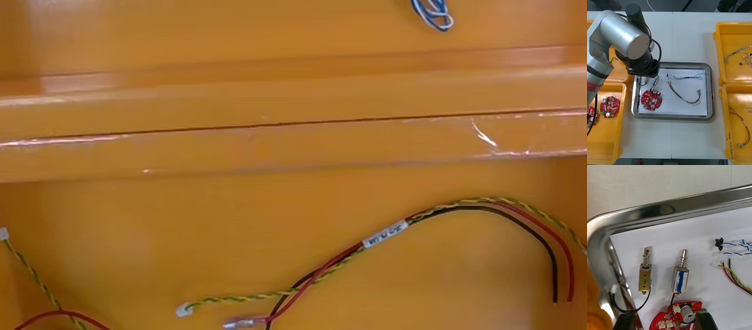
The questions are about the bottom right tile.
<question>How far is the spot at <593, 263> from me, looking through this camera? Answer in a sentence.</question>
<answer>By my estimate, the spot at <593, 263> is 12.7cm from the camera.</answer>
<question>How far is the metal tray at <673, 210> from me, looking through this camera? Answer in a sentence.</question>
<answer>By my estimate, the metal tray at <673, 210> is 11.8cm from the camera.</answer>
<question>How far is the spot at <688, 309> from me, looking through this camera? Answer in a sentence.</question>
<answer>By my estimate, the spot at <688, 309> is 17.3cm from the camera.</answer>
